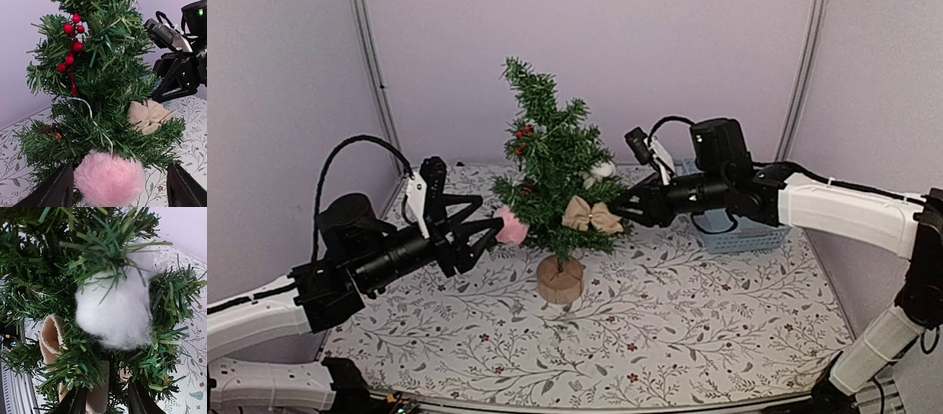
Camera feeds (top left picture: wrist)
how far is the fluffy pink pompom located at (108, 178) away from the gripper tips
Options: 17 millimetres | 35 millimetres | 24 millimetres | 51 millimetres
35 millimetres
